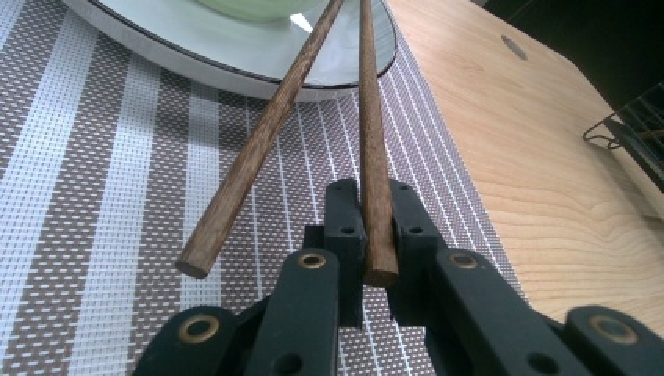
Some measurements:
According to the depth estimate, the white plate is 0.143m from the camera.
